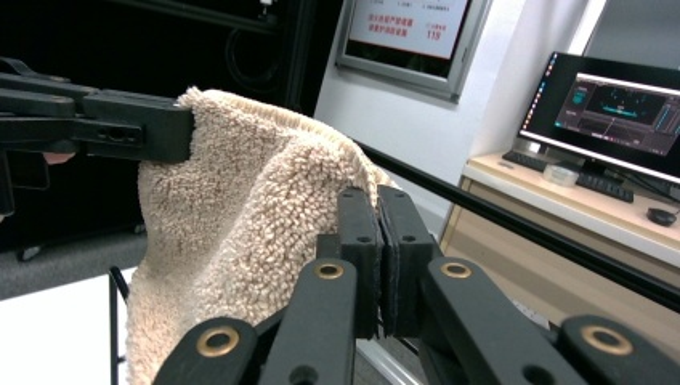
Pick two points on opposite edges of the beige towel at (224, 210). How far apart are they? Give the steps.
True size ≈ 12.5 cm
Endpoints: (128, 318), (307, 118)
Apparent size = √((307 − 128)² + (318 − 118)²) = 268 px
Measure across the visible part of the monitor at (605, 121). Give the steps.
True size ≈ 36.4 cm
Endpoints: (597, 163), (618, 63)
Apparent size = √((618 − 597)² + (163 − 63)²) = 102 px
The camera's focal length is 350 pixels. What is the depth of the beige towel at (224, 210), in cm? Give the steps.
Depth = focal length × true size / apparent size = 350 × 12.5 / 268 = 16.3 cm
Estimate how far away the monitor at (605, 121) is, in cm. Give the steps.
Depth = focal length × true size / apparent size = 350 × 36.4 / 102 = 124.9 cm
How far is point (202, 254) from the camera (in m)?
0.160
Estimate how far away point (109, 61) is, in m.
1.119
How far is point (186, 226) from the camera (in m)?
0.161
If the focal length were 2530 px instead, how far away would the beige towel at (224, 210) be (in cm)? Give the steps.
Depth = focal length × true size / apparent size = 2530 × 12.5 / 268 = 118.0 cm
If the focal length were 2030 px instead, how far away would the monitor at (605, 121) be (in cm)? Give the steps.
Depth = focal length × true size / apparent size = 2030 × 36.4 / 102 = 724.4 cm
